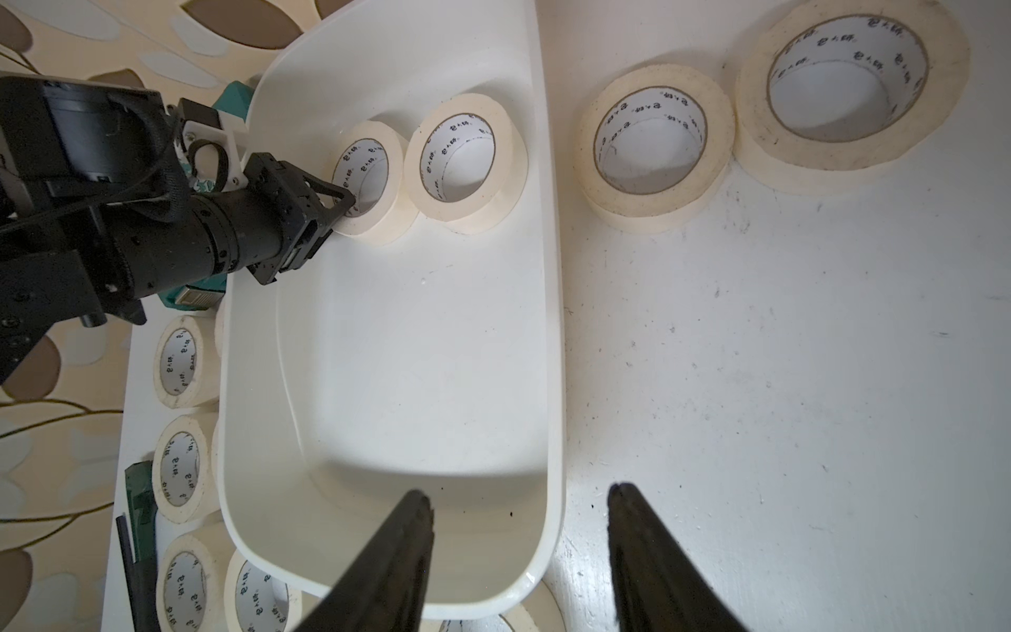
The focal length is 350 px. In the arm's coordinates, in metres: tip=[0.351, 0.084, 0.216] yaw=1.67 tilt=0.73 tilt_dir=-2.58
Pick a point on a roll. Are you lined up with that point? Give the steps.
Roll: at (465, 163)
Going straight down, the gripper lands at: (606, 424)
Error right in the picture ≈ -0.131 m
Error up in the picture ≈ 0.237 m
Picture right, in the arm's axes = (cos(yaw), sin(yaw)) = (cos(1.67), sin(1.67)) = (-0.099, 0.995)
Picture up, in the arm's axes = (-sin(yaw), cos(yaw)) = (-0.995, -0.099)
Move = error right · picture right + error up · picture up = -0.131 · (-0.099, 0.995) + 0.237 · (-0.995, -0.099) = (-0.223, -0.154) m
Target = tip + move = (0.351, 0.084) + (-0.223, -0.154) = (0.128, -0.070) m
Distance to move = √((-0.223)² + (-0.154)²) = 0.271 m
Lined up (within 0.02 m)? 0.271 ≥ 0.02, so no
